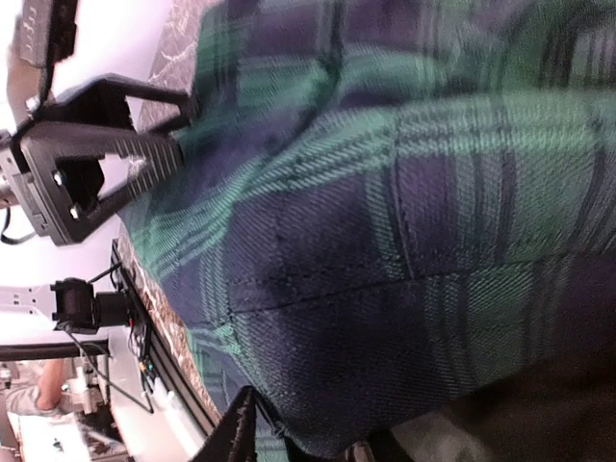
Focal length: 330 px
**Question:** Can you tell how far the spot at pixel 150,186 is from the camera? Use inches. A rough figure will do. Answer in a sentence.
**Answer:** Looking through the camera, the spot at pixel 150,186 is about 6 inches away.

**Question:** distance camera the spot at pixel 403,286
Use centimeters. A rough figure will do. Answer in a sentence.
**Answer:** The spot at pixel 403,286 lies at roughly 9 centimeters from the camera.

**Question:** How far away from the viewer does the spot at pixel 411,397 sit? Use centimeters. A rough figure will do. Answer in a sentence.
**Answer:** Measured from the camera, the spot at pixel 411,397 is 9 centimeters away.

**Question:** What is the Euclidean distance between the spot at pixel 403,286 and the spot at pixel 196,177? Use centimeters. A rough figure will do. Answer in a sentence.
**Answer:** The real-world distance between the spot at pixel 403,286 and the spot at pixel 196,177 is approximately 12 centimeters.

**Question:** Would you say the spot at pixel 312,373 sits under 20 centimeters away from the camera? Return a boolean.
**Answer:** true

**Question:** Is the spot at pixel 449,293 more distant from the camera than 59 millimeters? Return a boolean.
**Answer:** true

